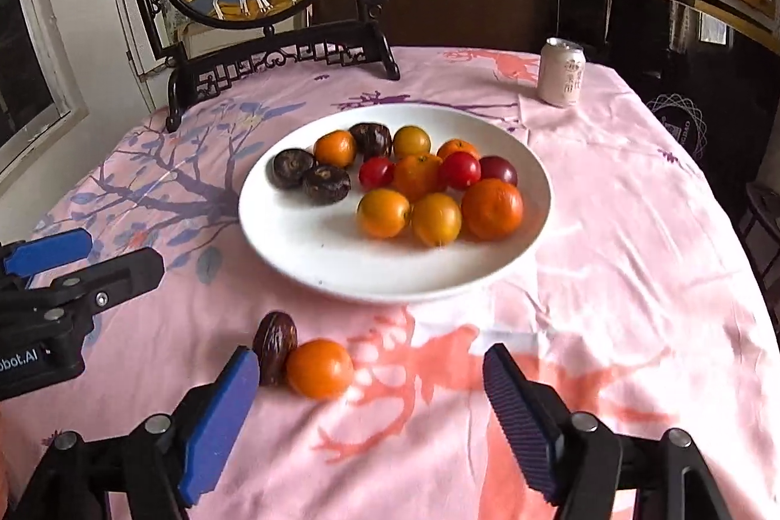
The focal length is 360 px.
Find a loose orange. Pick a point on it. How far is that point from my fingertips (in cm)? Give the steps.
Where the fingertips would meet: at (376, 356), depth ~ 12.9 cm
Loose orange: at (320, 367), depth ~ 18.7 cm
Forward = object depth - fingertip depth = 18.7 - 12.9 = 5.8 cm
Right of the fingertips ~ -3.0 cm
Down from the fingertips ~ 2.4 cm
Straight-line distance = sqrt(forward**2 + right**2 + down**2) = sqrt(5.8**2 + (-3.0)**2 + 2.4**2) = 7.0 cm
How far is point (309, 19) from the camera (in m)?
1.094
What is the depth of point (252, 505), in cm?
15.7
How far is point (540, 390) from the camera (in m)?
0.087
